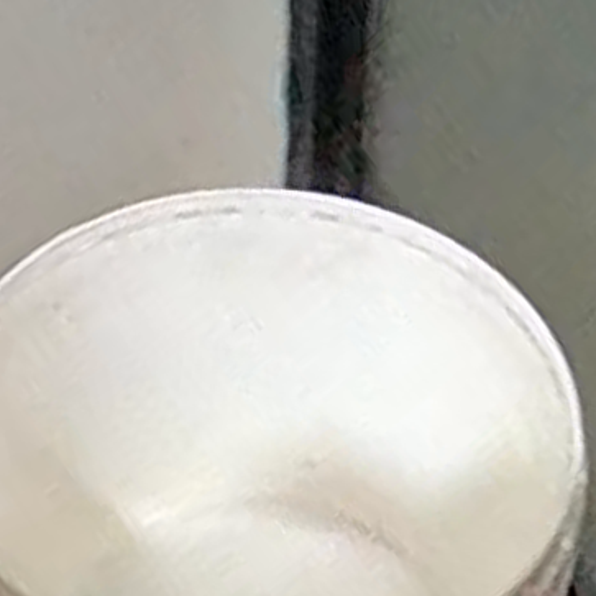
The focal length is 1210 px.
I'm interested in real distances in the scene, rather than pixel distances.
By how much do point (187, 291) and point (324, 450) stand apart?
15.3 cm

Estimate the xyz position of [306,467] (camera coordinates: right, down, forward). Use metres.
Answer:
(0.005, 0.113, 0.802)

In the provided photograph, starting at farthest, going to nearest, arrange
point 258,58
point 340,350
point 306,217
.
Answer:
point 258,58
point 340,350
point 306,217

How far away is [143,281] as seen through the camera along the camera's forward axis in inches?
27.63

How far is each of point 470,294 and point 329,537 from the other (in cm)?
22.4

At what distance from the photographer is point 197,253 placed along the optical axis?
0.697 m

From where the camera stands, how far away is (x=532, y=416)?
74.3cm

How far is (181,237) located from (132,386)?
0.396ft

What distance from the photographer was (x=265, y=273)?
0.712 meters

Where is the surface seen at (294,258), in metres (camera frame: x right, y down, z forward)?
(-0.002, -0.022, 0.699)

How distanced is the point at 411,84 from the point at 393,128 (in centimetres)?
3.3

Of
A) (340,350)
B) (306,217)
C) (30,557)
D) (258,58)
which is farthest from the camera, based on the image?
(258,58)

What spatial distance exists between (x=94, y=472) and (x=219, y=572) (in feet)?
0.389

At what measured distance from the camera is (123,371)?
0.749 meters

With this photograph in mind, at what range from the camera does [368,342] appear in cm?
74.1

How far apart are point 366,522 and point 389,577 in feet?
0.151

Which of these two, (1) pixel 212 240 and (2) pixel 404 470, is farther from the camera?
(2) pixel 404 470

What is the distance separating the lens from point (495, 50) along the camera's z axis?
77.2cm

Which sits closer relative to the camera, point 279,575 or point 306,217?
point 306,217

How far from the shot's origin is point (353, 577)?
83.3 centimetres

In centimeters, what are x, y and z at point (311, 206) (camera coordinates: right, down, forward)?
(0.8, -5.0, 67.3)

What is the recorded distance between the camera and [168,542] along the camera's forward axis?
830 millimetres

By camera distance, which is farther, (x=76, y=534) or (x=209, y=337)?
(x=76, y=534)
